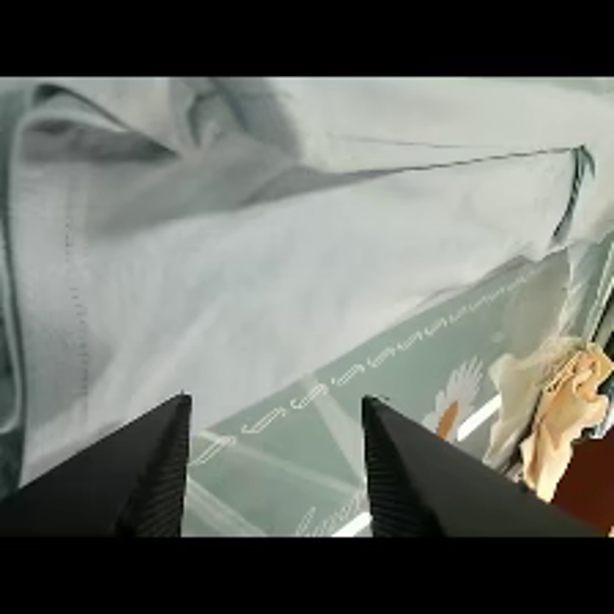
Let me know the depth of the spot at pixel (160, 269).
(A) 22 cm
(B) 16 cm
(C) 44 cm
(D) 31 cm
A
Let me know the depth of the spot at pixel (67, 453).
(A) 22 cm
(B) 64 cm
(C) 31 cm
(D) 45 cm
A
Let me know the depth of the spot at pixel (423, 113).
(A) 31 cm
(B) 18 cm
A
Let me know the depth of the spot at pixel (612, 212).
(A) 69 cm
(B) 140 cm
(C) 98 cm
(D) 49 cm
A
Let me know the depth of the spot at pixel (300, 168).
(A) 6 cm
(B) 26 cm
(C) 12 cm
B
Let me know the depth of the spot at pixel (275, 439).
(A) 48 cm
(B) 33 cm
B
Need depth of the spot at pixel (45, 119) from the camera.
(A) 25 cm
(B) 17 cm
B
